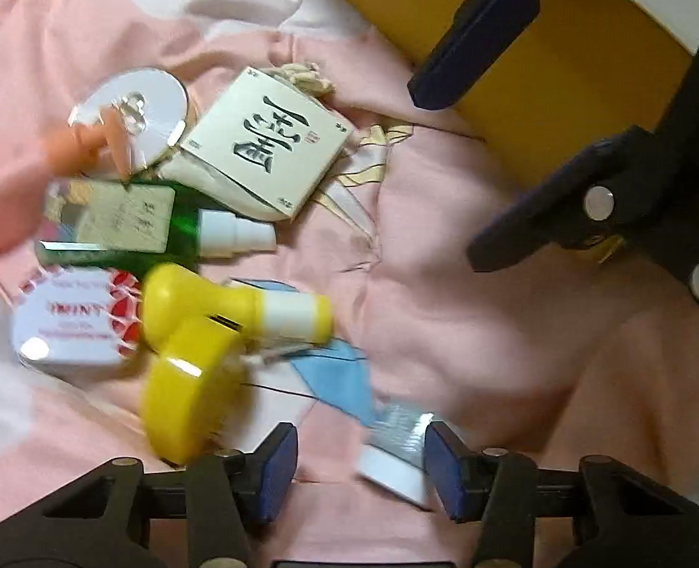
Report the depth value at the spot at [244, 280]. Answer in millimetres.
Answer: 216 mm.
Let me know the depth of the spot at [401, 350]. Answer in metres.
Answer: 0.206 m.
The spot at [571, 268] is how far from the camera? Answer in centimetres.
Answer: 19.9 cm.
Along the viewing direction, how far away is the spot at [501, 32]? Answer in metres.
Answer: 0.115 m.
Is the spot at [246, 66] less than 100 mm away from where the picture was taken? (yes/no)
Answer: No.
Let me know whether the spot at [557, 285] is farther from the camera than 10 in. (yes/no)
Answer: No.
